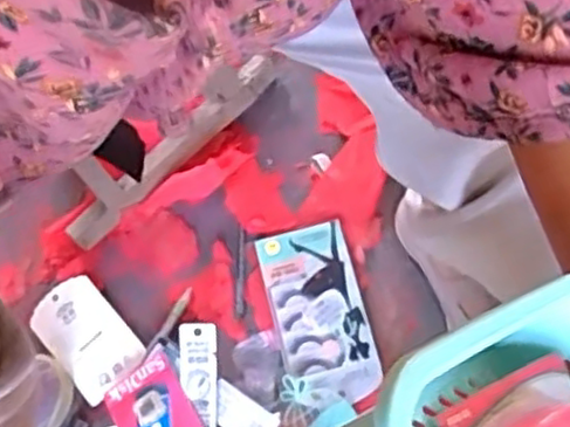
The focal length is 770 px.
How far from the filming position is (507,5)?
0.304 m

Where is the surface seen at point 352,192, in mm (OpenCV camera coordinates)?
(73, -23, 827)

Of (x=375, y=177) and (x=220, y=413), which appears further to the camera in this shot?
(x=375, y=177)

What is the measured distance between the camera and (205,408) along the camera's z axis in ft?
2.377

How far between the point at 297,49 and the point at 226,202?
356 millimetres

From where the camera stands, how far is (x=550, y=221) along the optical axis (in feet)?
1.037

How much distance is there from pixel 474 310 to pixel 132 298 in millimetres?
346

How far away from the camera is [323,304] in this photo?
0.778 meters

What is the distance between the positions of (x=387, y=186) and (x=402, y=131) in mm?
345

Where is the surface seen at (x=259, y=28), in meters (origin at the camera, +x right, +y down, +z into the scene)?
(-0.011, -0.077, 0.323)

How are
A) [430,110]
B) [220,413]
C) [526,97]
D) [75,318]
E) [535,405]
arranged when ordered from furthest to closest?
[75,318], [220,413], [430,110], [526,97], [535,405]

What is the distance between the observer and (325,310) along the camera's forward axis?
776mm

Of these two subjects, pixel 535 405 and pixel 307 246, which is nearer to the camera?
pixel 535 405

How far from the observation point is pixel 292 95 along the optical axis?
882 mm

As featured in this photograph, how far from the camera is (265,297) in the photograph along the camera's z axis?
793 mm

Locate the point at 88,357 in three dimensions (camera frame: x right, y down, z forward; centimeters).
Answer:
(-19.8, 14.5, 78.1)

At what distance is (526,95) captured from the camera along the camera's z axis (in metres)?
0.305

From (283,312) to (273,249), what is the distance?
2.63 inches

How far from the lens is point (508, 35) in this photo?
311 millimetres

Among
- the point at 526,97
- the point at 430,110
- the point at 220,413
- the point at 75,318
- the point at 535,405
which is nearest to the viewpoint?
the point at 535,405

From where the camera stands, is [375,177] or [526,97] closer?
[526,97]

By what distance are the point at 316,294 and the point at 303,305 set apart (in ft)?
0.059

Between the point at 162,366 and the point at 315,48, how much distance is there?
0.390 m
